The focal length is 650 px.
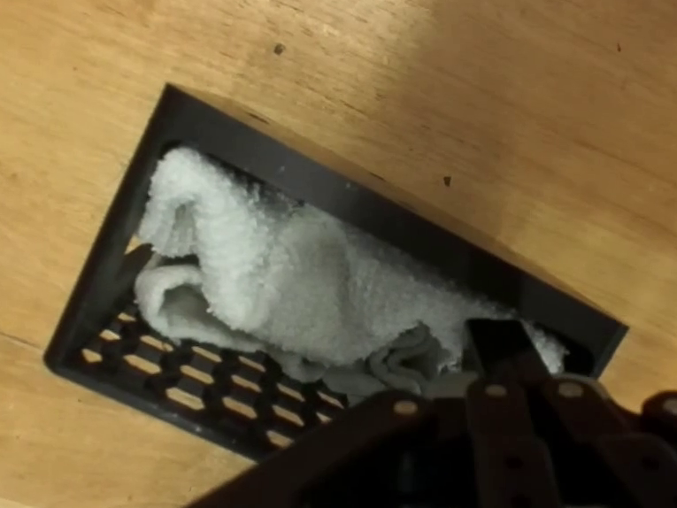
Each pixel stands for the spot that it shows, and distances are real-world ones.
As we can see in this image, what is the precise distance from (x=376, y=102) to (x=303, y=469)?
0.215 metres

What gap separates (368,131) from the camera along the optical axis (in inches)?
11.38

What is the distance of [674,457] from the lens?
91mm

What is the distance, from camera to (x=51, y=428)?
0.312 meters

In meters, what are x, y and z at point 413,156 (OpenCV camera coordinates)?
(0.034, -0.044, 0.291)

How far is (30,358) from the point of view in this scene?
0.305 metres

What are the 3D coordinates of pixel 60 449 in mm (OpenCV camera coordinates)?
(-131, 93, 314)

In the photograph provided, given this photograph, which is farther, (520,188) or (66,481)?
(66,481)

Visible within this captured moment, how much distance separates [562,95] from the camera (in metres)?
0.288

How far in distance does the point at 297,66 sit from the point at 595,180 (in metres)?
0.144

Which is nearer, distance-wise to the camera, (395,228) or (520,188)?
(395,228)

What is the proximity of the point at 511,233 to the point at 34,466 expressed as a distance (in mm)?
251

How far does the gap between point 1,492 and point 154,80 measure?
20.8 cm

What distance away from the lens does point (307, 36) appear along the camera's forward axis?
28.1cm

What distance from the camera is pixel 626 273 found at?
12.01 inches

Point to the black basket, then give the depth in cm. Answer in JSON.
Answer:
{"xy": [357, 205], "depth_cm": 16.1}

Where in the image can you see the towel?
[296, 280]

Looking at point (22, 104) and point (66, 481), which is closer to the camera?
point (22, 104)

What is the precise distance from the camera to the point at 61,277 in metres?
0.298
